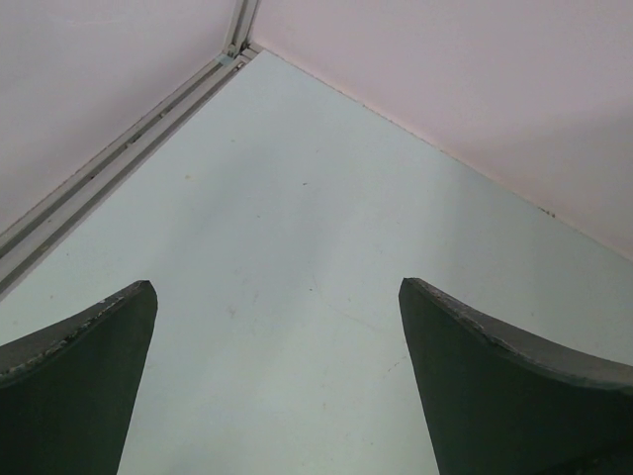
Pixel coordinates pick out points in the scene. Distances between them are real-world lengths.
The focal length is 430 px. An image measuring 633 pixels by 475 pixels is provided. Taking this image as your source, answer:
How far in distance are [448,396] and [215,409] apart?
28.5 centimetres

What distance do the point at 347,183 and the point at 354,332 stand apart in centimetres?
22.1

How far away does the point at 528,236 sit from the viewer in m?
0.69

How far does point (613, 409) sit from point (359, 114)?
691 mm

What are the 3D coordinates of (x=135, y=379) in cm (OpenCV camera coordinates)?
(-5.6, 4.4, 12.6)

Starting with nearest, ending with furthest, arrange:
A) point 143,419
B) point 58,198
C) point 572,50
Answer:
1. point 143,419
2. point 58,198
3. point 572,50

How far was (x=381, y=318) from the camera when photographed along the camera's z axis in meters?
0.48

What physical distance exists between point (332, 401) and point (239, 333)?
0.349ft

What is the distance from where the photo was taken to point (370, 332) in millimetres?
459

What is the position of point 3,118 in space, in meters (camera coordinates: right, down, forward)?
(-0.252, -0.096, 0.320)

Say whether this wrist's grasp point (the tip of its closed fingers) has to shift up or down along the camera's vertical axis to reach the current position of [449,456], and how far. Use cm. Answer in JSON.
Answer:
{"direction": "down", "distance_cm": 3.6}

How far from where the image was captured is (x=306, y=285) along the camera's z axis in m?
0.46

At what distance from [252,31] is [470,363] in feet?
2.47

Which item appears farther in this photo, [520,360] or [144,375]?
[144,375]

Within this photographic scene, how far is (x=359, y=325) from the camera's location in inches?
18.06

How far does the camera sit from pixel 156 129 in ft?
1.71

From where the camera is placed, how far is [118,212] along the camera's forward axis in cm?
41.6

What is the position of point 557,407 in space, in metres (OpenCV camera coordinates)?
(0.037, 0.026, 0.068)

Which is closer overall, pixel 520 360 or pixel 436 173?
pixel 520 360

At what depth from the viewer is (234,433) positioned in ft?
1.13

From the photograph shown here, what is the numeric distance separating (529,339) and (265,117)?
55.8 centimetres

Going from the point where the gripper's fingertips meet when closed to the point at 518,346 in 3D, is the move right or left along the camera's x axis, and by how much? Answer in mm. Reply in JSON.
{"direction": "right", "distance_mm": 55}

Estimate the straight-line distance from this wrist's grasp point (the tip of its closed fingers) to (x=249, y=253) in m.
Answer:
0.31

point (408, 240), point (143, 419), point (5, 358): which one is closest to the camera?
point (5, 358)

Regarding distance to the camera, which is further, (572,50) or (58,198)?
(572,50)

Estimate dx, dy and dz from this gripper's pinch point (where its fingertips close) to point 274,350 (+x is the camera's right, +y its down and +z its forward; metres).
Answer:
(-0.026, 0.088, 0.252)

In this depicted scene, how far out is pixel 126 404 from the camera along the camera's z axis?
11.7 cm
